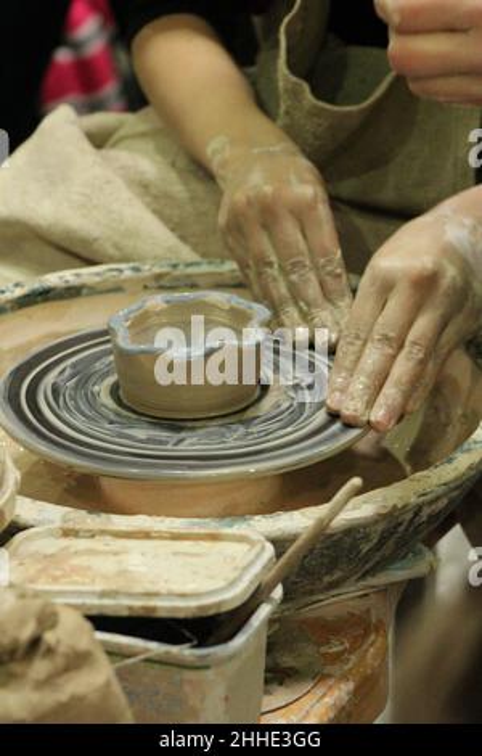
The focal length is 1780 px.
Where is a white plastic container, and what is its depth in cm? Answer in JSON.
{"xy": [163, 595], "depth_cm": 124.0}
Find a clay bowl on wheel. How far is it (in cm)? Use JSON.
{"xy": [188, 354], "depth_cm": 156.9}
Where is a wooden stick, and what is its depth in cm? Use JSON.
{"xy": [288, 562], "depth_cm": 126.6}
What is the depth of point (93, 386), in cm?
165.6
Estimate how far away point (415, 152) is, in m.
1.99
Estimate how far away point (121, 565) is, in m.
1.27
